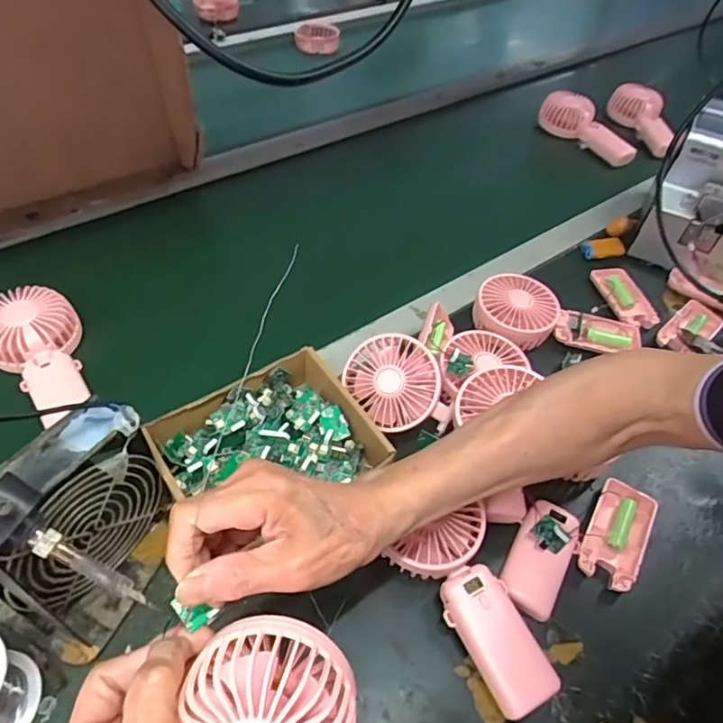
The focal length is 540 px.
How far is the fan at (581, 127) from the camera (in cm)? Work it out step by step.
Opposite edges: (542, 102), (637, 151)
Real span ≈ 18.1 cm
Apparent span = √((637 - 542)² + (151 - 102)²) = 107 px
Distance = focal length × real span / apparent span = 540 × 18.1 / 107 = 91.3 cm
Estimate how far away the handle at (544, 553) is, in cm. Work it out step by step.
Opposite edges: (560, 507), (520, 610)
Real span ≈ 8.9 cm
Apparent span = √((560 - 520)² + (610 - 507)²) = 110 px
Distance = focal length × real span / apparent span = 540 × 8.9 / 110 = 43.7 cm
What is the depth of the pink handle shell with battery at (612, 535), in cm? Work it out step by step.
Opposite edges: (646, 493), (608, 589)
Real span ≈ 8.7 cm
Apparent span = √((646 - 608)² + (589 - 493)²) = 103 px
Distance = focal length × real span / apparent span = 540 × 8.7 / 103 = 45.6 cm
